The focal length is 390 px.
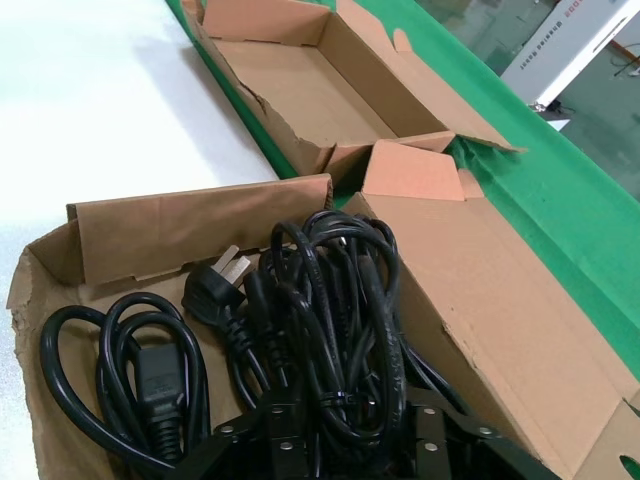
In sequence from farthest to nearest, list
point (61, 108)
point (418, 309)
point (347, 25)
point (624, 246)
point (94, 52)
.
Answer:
point (624, 246), point (347, 25), point (94, 52), point (61, 108), point (418, 309)

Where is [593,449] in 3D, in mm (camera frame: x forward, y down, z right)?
(269, 144, 188)

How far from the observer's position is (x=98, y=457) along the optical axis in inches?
6.78

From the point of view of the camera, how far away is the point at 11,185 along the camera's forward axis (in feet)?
0.84

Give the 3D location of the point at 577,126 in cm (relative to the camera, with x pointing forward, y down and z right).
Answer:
(324.4, -97.0, 213.6)

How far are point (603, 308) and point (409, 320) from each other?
10.69 inches

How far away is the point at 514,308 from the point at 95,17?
495mm

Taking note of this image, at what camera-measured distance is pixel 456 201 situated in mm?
418

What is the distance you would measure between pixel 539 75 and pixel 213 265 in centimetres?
247.5

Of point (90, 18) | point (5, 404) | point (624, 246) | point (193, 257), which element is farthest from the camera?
point (624, 246)

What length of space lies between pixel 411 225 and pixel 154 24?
357 millimetres

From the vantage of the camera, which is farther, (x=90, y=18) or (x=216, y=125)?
(x=90, y=18)

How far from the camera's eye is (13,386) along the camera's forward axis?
191mm

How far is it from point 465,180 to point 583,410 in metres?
0.26

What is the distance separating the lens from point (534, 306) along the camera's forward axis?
1.181 ft

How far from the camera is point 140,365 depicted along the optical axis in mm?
197

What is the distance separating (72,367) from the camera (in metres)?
0.19

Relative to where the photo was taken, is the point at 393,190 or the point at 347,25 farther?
the point at 347,25

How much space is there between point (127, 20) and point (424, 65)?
0.45 m

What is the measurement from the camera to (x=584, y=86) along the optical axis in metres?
4.00

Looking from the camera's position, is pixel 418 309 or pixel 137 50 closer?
pixel 418 309

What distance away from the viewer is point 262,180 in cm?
34.4

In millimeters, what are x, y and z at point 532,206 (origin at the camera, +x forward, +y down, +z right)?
(497, -46, 268)
